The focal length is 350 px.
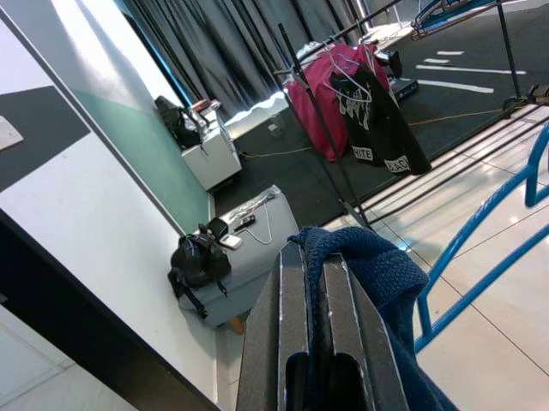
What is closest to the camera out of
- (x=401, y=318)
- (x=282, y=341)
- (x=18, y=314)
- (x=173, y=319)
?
(x=282, y=341)

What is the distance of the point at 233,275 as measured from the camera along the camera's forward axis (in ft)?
4.144

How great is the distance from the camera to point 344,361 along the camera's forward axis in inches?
2.55

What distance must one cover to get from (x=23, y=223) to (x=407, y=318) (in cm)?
97.0

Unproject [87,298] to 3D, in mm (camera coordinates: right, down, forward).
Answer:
(-493, 243, 886)

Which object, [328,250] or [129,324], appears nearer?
[328,250]

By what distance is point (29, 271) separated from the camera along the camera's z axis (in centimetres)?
82.4

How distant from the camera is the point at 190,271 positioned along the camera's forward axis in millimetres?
1225

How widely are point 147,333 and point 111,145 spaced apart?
0.917 metres

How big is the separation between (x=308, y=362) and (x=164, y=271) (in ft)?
4.506

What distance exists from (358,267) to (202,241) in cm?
124.7

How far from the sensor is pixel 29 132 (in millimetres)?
1033

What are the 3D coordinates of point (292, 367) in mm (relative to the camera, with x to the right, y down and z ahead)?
(2, 30, 64)

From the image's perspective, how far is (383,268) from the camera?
0.333ft

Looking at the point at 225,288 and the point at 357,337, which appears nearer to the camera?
the point at 357,337

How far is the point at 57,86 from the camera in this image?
138.4 cm

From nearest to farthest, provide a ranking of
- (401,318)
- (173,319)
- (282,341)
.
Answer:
1. (282,341)
2. (401,318)
3. (173,319)

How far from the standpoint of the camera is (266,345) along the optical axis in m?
0.068

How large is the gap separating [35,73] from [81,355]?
102.7 centimetres

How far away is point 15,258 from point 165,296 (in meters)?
0.516

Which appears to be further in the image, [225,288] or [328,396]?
[225,288]

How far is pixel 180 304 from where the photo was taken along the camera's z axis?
1294mm

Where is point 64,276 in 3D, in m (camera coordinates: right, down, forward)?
(-0.534, 0.182, 0.854)
